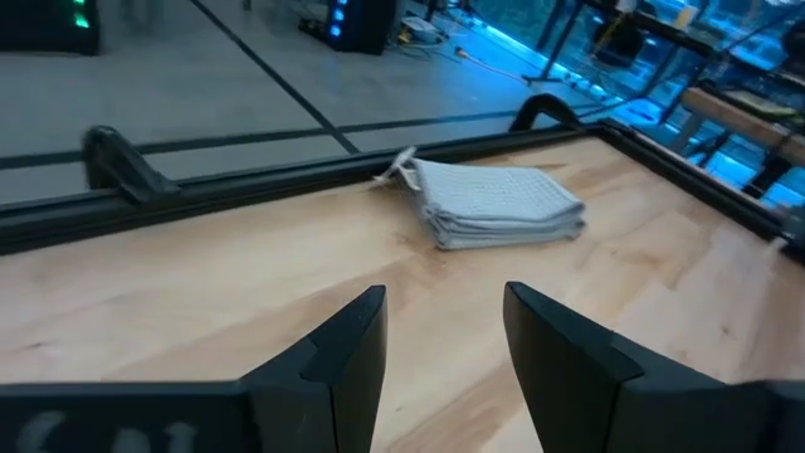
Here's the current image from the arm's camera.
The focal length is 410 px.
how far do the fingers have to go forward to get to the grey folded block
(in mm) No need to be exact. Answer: I'd say 281 mm.
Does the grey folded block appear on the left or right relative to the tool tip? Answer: Right for the grey folded block.
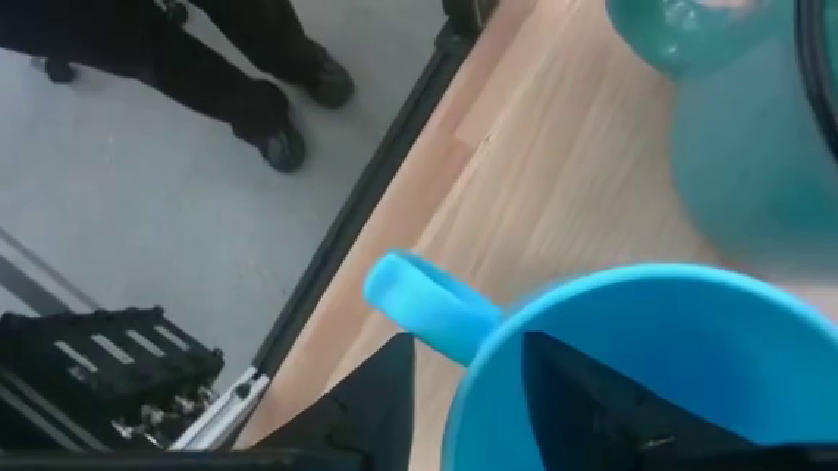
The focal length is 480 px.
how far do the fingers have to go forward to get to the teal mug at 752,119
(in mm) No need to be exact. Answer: I'd say 24 mm.
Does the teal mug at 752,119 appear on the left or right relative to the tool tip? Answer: Right for the teal mug at 752,119.
